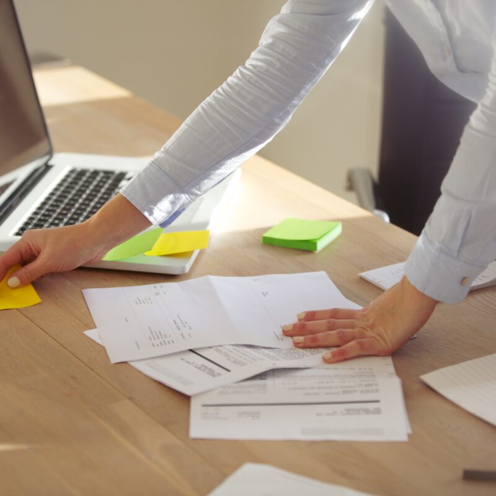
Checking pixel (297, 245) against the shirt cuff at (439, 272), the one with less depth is the shirt cuff at (439, 272).
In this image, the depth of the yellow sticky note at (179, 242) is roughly 136 centimeters.
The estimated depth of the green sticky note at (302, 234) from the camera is 140 centimeters.
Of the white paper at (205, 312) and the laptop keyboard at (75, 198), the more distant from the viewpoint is the laptop keyboard.
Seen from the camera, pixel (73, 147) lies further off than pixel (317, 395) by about 60 centimeters.
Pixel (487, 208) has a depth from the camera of 112 centimeters.
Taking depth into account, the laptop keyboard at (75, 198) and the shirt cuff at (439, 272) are 54 centimeters apart.
